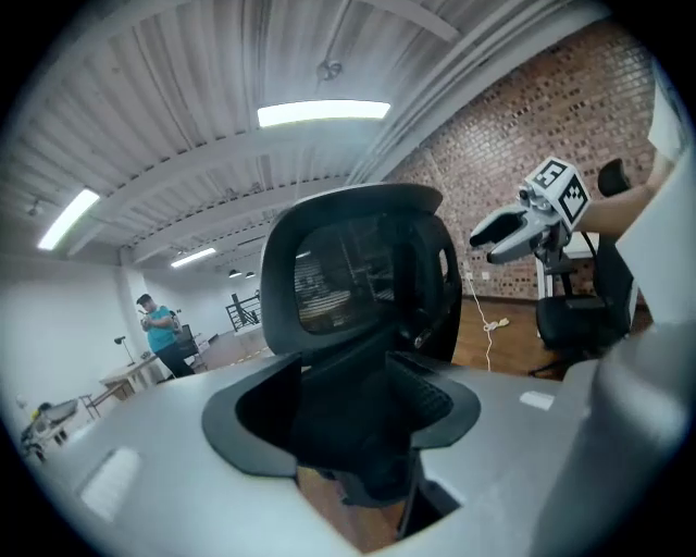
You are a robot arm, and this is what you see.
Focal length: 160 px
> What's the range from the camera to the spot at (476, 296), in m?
2.01
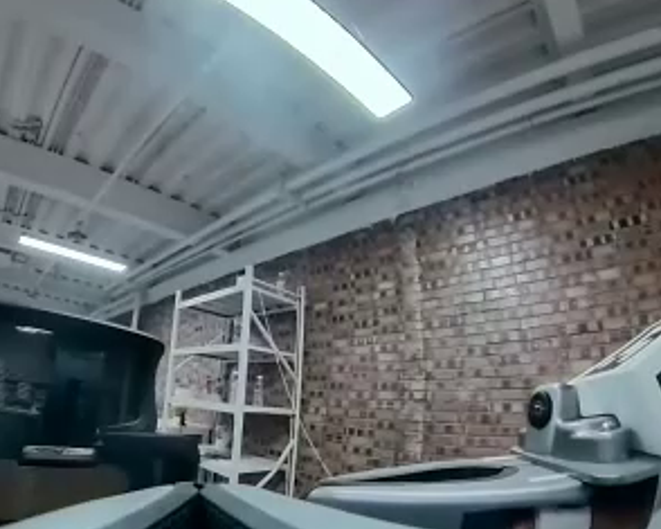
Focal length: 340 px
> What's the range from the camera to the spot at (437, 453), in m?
1.91
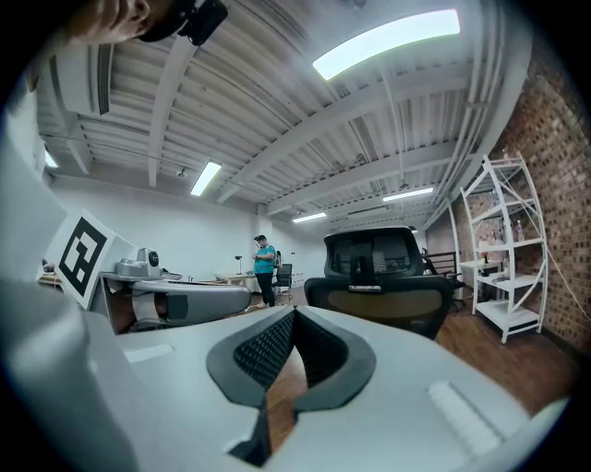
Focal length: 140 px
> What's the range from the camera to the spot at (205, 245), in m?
3.12
